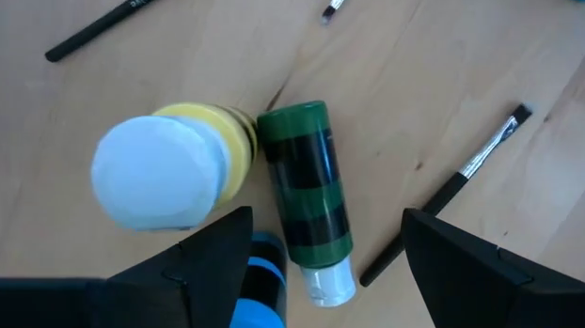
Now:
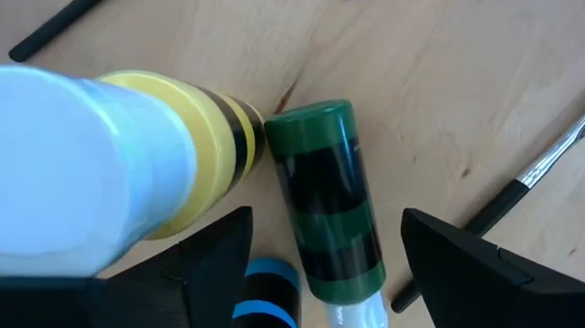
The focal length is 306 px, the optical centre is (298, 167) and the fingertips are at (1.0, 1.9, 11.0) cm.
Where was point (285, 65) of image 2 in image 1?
[275, 74]
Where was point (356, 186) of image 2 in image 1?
[328, 168]
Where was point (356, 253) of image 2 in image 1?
[330, 221]
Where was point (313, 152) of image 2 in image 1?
[295, 138]
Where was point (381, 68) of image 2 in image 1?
[351, 78]
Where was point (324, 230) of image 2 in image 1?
[302, 202]
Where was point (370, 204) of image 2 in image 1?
[340, 184]
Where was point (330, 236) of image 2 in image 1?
[307, 207]
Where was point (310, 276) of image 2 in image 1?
[291, 244]
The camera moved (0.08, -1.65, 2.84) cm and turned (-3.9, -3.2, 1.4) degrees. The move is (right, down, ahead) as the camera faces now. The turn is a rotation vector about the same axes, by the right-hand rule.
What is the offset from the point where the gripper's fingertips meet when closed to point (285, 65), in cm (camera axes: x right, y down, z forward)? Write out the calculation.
In image 1: (275, 74)
Lens distortion: small, but the parallax is too slight for a reliable depth
Depth ≈ 12.6 cm
Right of the camera = (x - centre x) × depth / focal length = (285 - 298) × 12.6 / 306 = -0.5 cm
Down from the camera = (y - centre y) × depth / focal length = (65 - 167) × 12.6 / 306 = -4.2 cm
From the fingertips = (right, down, depth) - fingertips = (-0.5, -4.2, 12.6) - (1.0, 1.9, 11.0) = (-1.5, -6.1, 1.6) cm
If I closed now, would that point be between the fingertips? no
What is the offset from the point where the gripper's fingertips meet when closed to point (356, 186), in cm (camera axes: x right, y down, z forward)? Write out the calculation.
In image 1: (328, 168)
Lens distortion: small
Without the rotation = (328, 168) rotated by (3.9, 3.2, -1.4) degrees = (345, 146)
Parallax in y = 146 - 186 = -40 px
Pixels from centre = 146 - 167 = -21 px
Depth = (focal length × move down - pixels from centre × move ahead) / parallax = (306 × (-1.65) - (-21) × 2.84) / (-40) = (-504.9 - (-59.64)) / (-40) = -445.26 / (-40) = 11.1 cm
Right of the camera = (x - centre x) × depth / focal length = (356 - 298) × 11.1 / 306 = 2.1 cm
Down from the camera = (y - centre y) × depth / focal length = (186 - 167) × 11.1 / 306 = 0.7 cm
From the fingertips = (right, down, depth) - fingertips = (2.1, 0.7, 11.1) - (1.0, 1.9, 11.0) = (1.1, -1.2, 0.1) cm
If I closed now, would that point be between the fingertips? maybe
